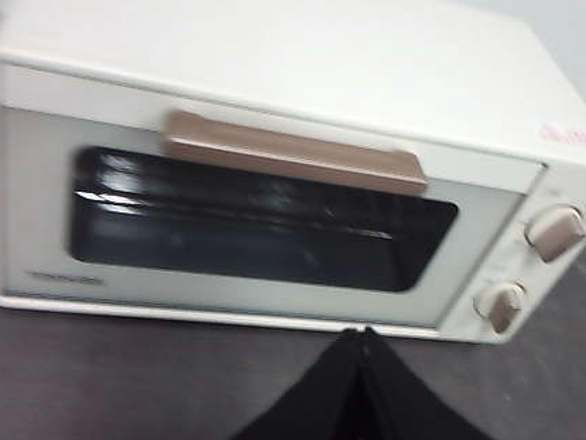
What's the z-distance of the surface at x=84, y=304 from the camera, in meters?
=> 0.409
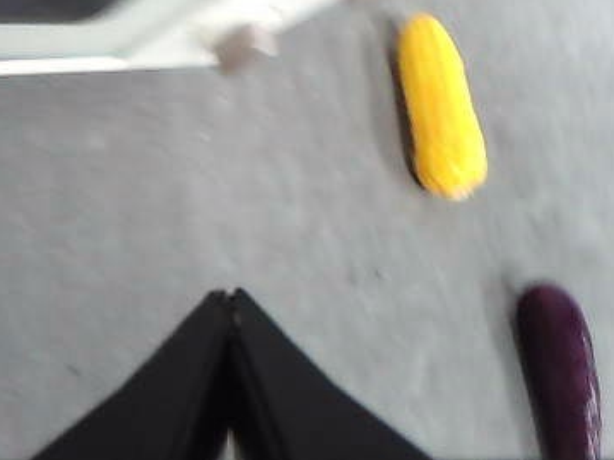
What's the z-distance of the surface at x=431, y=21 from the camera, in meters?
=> 0.539
